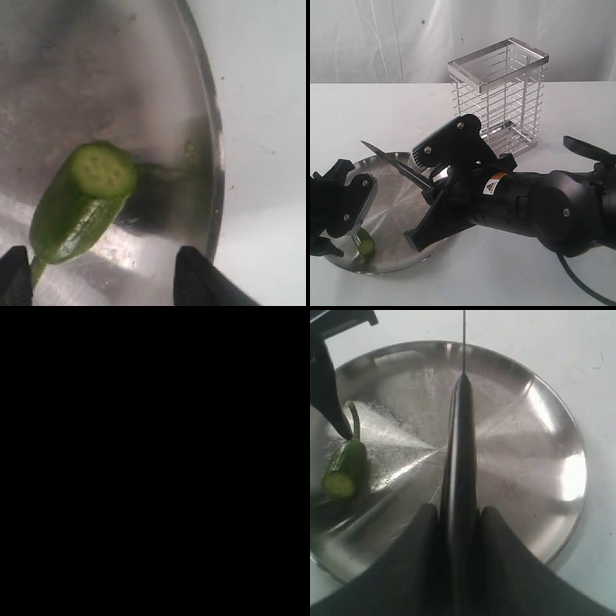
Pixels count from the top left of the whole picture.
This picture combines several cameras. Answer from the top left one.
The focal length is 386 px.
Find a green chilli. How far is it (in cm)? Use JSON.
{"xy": [84, 201], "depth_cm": 13.6}
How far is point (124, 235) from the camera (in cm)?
15.0
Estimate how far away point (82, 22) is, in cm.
13.9
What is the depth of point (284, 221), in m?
0.134
